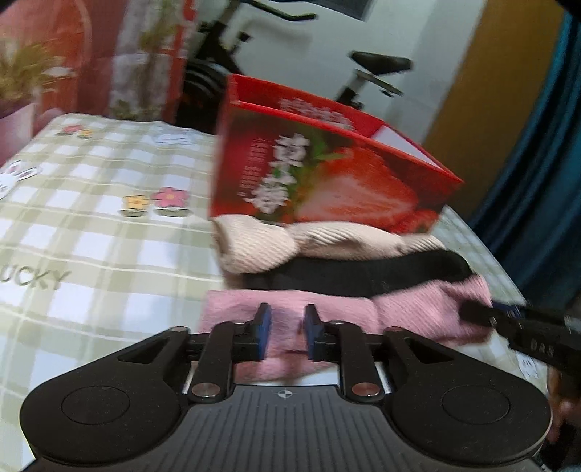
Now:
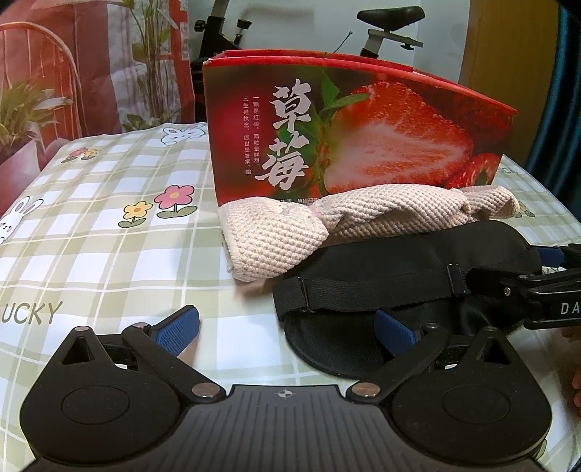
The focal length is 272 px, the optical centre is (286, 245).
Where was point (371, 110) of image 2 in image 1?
[344, 167]
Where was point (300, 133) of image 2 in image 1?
[290, 174]
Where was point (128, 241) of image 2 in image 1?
[131, 229]
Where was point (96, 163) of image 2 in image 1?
[93, 146]
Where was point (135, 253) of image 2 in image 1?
[138, 241]
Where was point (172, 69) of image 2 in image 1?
[168, 64]
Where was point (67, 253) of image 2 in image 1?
[70, 228]
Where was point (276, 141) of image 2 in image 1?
[268, 175]
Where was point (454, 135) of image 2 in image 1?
[403, 194]
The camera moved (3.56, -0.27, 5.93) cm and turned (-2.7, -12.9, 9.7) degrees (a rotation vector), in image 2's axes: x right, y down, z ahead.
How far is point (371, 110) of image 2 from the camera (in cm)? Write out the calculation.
Same point in image 1: (344, 167)
Lens distortion: too large to triangulate
Estimated depth ≈ 18.0 cm
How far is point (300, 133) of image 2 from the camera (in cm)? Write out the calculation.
Same point in image 1: (290, 174)
Lens distortion: too large to triangulate
Estimated depth ≈ 18.8 cm
